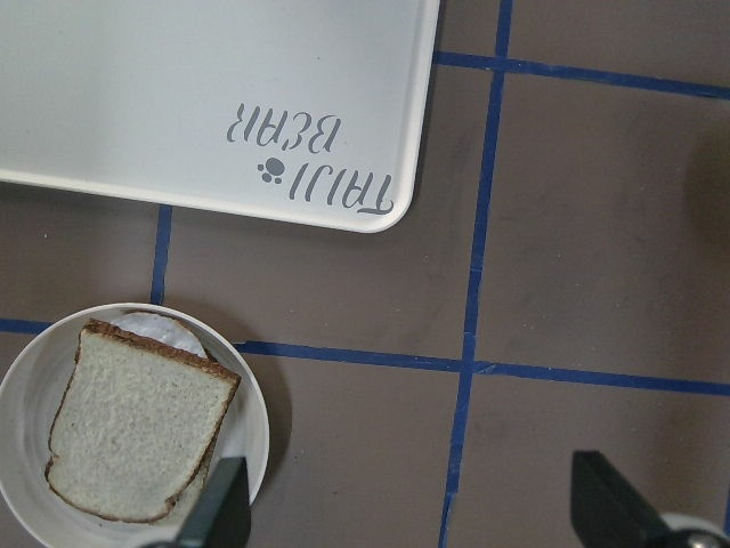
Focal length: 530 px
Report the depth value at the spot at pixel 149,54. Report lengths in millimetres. Depth: 399 millimetres.
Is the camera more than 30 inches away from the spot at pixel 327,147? no
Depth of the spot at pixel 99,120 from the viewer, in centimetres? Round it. Depth: 40 centimetres.
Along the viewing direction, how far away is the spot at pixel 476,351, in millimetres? Estimated at 422 millimetres.
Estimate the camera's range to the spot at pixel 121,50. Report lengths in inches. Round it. Depth: 16 inches.
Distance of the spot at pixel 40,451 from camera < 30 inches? yes
